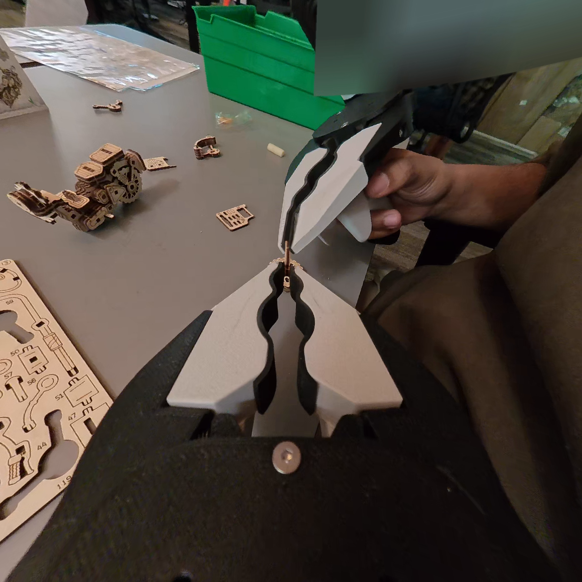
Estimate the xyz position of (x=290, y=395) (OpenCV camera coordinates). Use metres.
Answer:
(-0.001, 0.071, 0.165)

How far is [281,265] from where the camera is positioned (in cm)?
12.7

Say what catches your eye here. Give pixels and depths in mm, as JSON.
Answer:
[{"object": "plastic bag", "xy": [100, 59], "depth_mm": 442}, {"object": "grey table", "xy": [157, 252], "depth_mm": 215}, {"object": "green bin", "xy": [258, 63], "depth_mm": 389}, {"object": "partly built wooden model", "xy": [88, 188], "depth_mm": 199}, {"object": "cut-out sheet", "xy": [31, 393], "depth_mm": 137}, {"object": "thin wooden strip", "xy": [287, 253], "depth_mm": 145}]

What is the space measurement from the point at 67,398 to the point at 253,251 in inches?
6.53

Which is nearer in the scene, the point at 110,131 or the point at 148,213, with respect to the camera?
the point at 148,213

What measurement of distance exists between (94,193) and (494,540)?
281 mm

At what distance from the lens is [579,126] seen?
0.661ft

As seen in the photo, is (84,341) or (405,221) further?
(405,221)

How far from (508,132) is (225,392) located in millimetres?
4670

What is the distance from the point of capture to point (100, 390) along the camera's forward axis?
14.4cm

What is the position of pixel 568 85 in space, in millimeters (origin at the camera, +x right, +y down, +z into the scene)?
(3128, -2316, 2750)

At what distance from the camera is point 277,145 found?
1.237 ft

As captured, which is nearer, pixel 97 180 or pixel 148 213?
pixel 97 180

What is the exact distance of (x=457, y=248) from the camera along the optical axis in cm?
34.5

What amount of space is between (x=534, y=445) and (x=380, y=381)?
99 mm

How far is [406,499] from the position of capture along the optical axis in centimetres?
4.5

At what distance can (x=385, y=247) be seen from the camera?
1447mm

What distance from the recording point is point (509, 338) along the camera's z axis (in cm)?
14.5
